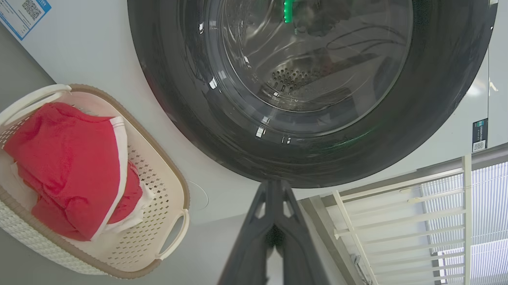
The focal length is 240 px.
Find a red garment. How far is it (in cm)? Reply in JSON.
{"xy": [67, 145], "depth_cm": 33.3}
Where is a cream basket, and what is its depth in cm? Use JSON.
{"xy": [126, 254], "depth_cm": 41.1}
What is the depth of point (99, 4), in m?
0.35
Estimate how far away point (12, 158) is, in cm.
30.5
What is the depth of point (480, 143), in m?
0.42
